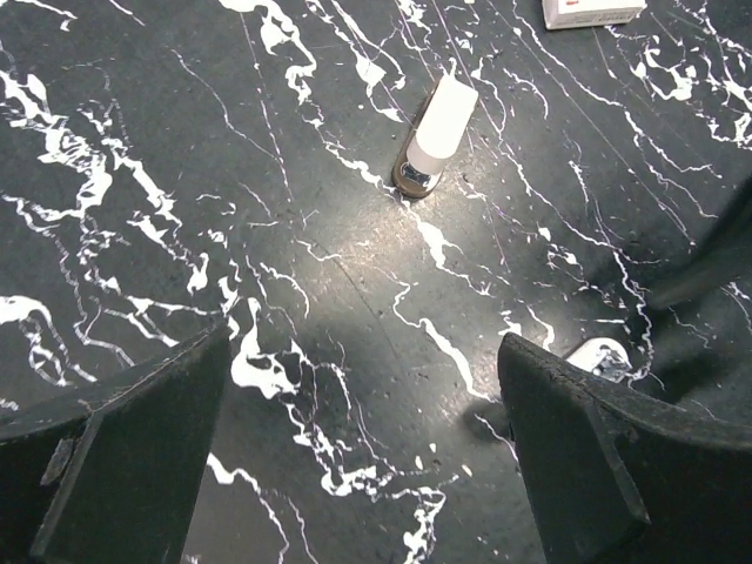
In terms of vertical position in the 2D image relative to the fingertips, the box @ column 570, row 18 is further up.
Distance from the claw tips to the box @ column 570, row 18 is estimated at 0.253 m.
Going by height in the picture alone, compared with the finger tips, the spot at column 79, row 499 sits lower.
